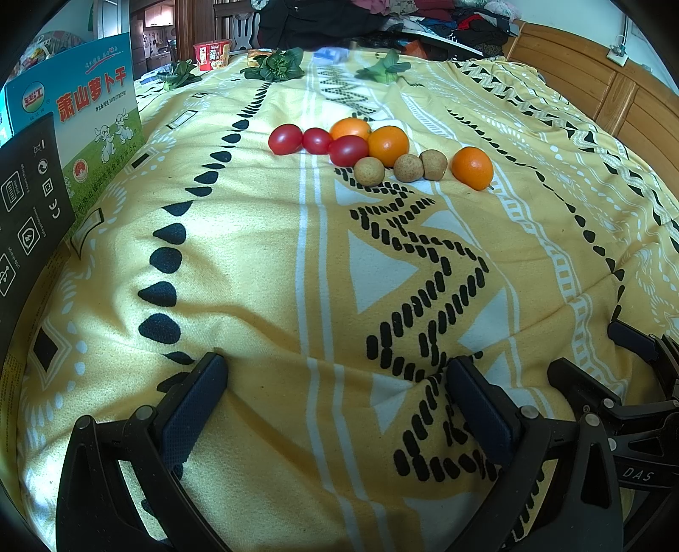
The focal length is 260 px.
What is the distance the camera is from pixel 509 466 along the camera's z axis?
4.1 centimetres

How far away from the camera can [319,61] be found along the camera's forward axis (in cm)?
60.4

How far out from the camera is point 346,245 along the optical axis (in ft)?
0.40

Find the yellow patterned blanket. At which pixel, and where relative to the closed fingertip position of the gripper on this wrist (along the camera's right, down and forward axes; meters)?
(254, 263), offset (-0.037, -0.044, -0.019)

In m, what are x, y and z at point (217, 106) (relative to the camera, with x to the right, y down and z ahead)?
(-0.145, -0.211, 0.234)

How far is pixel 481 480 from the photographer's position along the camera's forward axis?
6.4cm

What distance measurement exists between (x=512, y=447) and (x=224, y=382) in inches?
3.85

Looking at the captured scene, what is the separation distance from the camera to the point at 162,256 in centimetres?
10.0

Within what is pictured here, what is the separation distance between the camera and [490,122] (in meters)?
0.32

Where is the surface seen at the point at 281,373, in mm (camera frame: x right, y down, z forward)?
(-20, 31, 86)

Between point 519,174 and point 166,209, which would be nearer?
point 166,209

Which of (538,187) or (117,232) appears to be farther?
(538,187)

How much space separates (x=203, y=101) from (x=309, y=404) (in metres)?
0.37

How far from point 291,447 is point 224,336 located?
4.8cm

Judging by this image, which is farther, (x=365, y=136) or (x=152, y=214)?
(x=365, y=136)

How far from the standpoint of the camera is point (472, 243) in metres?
0.14

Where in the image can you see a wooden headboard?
[615, 97]

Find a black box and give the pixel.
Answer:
(24,212)

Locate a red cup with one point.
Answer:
(211, 54)

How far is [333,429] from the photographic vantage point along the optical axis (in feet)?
0.25

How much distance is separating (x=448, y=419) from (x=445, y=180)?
17.8 cm
